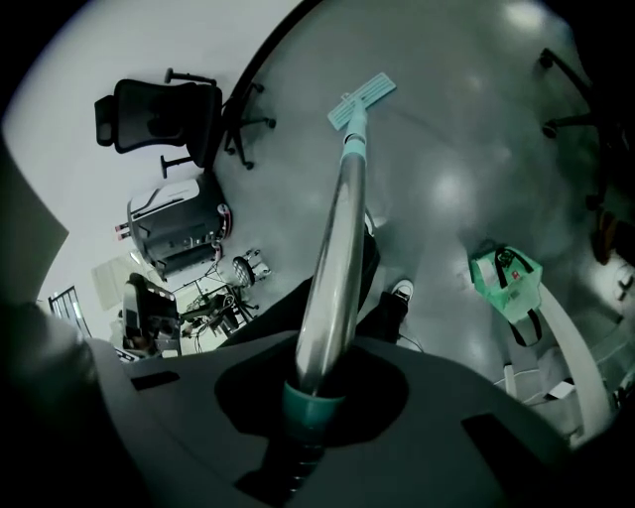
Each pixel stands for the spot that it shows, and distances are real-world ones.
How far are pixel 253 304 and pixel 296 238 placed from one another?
1625 millimetres

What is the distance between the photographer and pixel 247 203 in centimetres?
131.0

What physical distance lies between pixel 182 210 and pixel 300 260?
53.66 inches

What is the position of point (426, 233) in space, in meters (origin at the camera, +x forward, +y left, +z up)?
(0.616, -0.503, 0.100)

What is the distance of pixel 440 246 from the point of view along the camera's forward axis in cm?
59.6

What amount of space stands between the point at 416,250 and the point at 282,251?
38.98 inches

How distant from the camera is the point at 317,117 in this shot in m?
0.679

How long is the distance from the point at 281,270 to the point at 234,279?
4.600ft

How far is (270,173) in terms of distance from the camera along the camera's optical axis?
1.020 metres

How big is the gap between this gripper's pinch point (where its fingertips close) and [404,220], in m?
0.728

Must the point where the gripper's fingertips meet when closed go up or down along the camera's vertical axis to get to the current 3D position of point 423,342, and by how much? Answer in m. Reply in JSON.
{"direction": "down", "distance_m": 0.525}

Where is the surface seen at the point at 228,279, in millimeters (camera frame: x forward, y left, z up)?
(2465, 1634, -442)

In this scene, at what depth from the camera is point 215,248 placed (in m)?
2.106

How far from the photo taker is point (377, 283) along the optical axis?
858mm

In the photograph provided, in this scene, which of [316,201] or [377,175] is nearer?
[377,175]

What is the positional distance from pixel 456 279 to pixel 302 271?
1027 millimetres

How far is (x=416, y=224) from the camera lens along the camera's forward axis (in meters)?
0.632

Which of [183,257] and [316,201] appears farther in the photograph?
[183,257]

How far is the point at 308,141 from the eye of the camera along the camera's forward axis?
77.0 centimetres

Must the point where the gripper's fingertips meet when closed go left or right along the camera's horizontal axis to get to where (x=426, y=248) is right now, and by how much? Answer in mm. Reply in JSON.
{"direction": "right", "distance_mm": 525}

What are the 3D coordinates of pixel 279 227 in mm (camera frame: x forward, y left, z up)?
(1172, 319, 218)

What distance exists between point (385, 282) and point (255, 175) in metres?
1.269

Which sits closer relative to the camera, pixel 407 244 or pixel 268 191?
pixel 407 244

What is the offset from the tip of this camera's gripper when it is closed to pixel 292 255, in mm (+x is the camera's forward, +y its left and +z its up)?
(1096, 210, 48)

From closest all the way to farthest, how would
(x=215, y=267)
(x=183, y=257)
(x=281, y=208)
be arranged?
1. (x=281, y=208)
2. (x=183, y=257)
3. (x=215, y=267)

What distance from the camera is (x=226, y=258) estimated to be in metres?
2.144

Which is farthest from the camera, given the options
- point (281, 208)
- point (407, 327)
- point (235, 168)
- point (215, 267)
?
point (215, 267)
